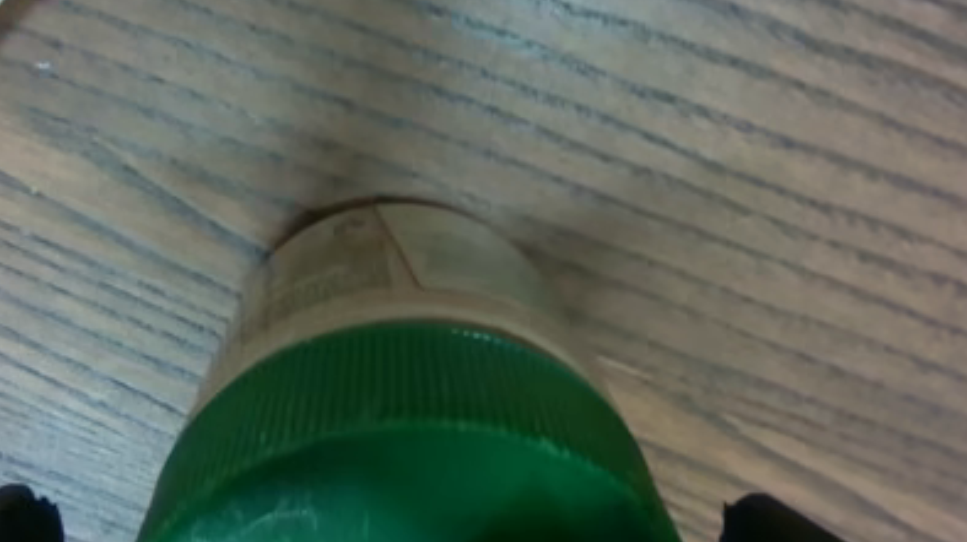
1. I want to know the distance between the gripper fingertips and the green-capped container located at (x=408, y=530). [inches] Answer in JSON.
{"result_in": 0.7}
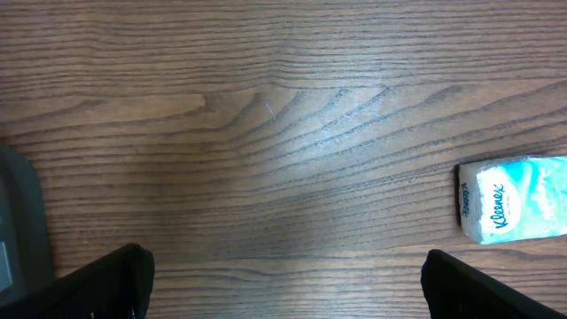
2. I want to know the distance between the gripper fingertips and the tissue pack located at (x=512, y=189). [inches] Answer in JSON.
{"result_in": 6.9}
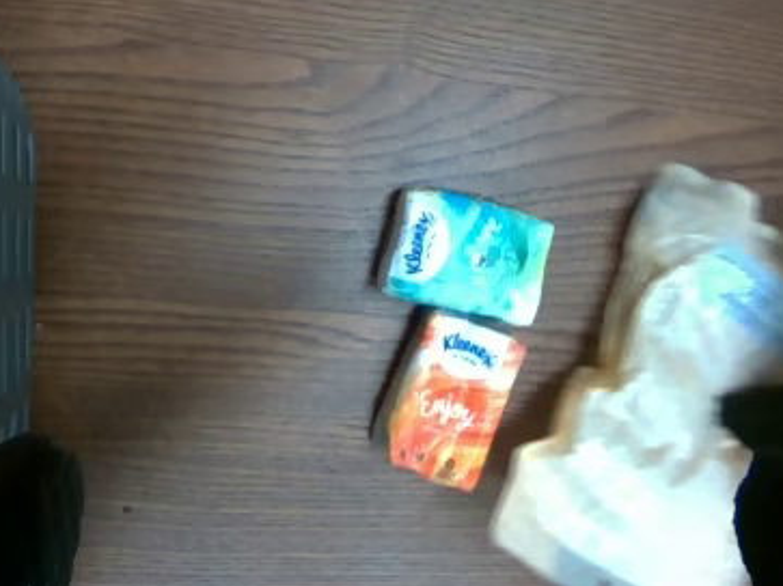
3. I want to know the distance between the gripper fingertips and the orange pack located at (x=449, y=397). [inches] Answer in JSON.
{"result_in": 9.4}
